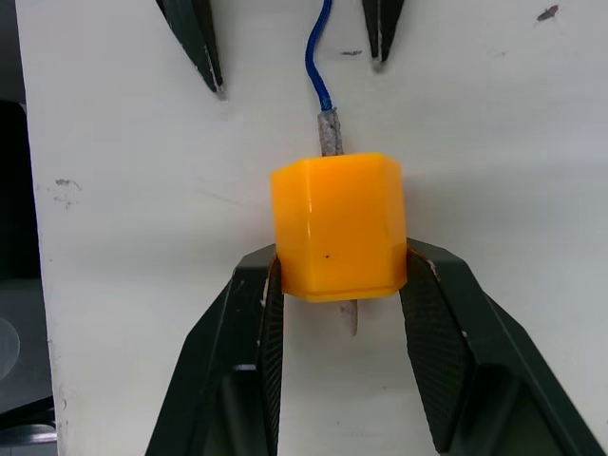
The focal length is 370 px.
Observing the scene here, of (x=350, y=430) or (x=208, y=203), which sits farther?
(x=208, y=203)

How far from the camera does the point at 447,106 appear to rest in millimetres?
113

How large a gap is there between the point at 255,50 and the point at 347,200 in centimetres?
6.5

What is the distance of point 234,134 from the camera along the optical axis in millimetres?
113

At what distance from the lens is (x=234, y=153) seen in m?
0.113

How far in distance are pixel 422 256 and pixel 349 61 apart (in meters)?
0.067

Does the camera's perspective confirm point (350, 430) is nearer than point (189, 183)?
Yes

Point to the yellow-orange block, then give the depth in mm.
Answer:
[338, 226], 79 mm

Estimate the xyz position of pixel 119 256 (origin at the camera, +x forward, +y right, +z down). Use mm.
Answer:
(113, -56, 9)

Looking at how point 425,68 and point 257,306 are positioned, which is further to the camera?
point 425,68

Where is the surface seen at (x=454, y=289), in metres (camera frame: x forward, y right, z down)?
(0.070, 0.028, 0.012)

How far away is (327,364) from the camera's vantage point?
0.093m

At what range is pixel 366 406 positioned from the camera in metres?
0.089

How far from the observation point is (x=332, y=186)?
0.261 ft

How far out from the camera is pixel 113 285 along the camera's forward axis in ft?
0.370

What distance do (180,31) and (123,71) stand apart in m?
0.025

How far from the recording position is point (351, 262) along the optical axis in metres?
0.079

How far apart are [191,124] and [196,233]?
3.4 cm
